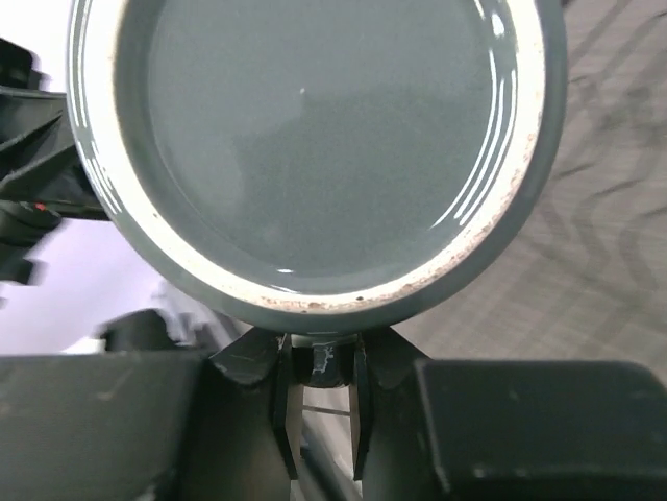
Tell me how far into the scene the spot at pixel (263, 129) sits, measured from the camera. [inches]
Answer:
It's roughly 2.9 in from the lens.
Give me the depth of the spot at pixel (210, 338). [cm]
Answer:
The spot at pixel (210, 338) sits about 58.4 cm away.
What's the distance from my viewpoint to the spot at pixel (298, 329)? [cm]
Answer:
I'd estimate 7.9 cm.
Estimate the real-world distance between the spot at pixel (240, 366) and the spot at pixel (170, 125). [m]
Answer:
They're about 0.047 m apart.
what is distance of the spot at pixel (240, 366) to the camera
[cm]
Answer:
I'd estimate 7.6 cm.
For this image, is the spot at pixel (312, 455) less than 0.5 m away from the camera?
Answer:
Yes
